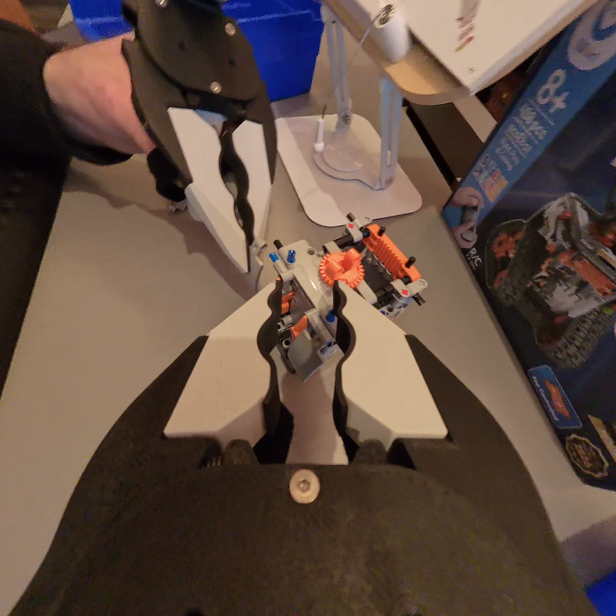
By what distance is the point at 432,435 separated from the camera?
2.46 inches

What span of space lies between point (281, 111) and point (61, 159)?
0.308 meters

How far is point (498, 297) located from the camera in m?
0.281

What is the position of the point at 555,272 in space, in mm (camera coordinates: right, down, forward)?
(210, -30, 219)

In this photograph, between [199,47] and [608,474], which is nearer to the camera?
[199,47]

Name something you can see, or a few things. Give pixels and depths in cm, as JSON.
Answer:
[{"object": "printed box", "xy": [550, 250], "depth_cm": 22.1}]

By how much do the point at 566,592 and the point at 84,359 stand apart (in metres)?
0.292

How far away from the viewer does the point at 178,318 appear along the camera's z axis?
246 millimetres

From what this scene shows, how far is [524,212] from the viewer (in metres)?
0.239

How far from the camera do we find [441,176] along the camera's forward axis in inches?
15.39

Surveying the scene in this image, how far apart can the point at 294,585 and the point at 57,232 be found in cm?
36.9

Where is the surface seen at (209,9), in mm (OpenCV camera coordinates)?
(-59, -181, 156)

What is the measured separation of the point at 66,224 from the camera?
0.276 metres

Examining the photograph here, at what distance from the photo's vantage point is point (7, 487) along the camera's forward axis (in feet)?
0.584

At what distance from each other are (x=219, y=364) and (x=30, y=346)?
25.1cm

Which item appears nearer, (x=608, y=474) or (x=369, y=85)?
(x=608, y=474)

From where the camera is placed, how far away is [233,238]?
176 millimetres

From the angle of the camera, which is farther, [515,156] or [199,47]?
[515,156]
